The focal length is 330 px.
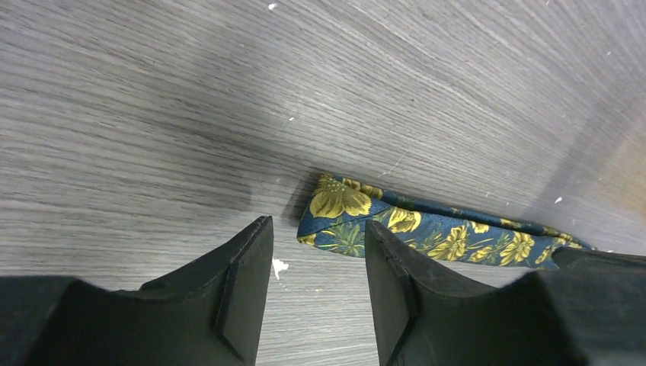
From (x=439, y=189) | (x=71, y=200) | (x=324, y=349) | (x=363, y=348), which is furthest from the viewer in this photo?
(x=363, y=348)

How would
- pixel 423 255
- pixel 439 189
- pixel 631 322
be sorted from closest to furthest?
pixel 631 322 < pixel 423 255 < pixel 439 189

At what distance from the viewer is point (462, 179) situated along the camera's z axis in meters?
0.225

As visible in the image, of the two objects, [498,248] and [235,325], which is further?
[498,248]

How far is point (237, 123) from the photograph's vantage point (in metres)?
0.137

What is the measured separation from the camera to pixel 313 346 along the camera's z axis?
230 mm

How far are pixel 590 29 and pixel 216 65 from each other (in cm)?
24.6

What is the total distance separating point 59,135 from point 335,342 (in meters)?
0.210

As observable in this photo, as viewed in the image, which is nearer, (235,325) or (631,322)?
(631,322)

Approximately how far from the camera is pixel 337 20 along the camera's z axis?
0.138m

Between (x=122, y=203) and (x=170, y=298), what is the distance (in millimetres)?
97

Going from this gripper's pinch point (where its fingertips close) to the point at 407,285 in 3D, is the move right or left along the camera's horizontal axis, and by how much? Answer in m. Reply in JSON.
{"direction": "right", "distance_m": 0.022}

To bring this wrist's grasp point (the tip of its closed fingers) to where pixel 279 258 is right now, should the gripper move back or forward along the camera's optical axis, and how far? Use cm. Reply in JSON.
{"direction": "forward", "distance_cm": 3.1}

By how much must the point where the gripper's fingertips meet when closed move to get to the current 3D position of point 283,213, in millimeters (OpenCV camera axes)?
(-18, -3, 19)

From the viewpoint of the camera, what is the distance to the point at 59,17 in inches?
3.88

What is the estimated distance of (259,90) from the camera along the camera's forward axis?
13.6 cm

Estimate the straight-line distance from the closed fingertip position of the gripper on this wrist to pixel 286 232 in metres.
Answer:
0.031

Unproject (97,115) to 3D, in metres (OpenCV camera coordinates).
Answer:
(-0.079, -0.024, 0.113)

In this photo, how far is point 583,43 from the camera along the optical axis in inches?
8.74

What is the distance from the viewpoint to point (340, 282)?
21.3 centimetres

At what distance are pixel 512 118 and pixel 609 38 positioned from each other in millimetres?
98

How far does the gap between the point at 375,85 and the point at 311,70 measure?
0.036 m

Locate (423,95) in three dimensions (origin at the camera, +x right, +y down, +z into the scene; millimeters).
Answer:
(54, -48, 177)

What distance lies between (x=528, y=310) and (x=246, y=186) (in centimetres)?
13.0

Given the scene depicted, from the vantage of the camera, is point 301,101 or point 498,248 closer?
point 301,101

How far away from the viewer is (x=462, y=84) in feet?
0.612

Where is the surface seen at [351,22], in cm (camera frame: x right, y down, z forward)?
(1.2, -7.0, 14.1)
